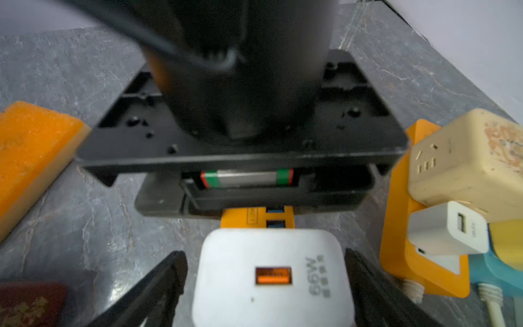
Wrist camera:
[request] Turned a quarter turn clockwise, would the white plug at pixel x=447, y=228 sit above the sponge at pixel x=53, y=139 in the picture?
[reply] no
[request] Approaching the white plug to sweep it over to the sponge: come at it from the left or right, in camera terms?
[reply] right
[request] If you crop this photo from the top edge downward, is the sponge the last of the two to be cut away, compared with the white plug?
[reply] no
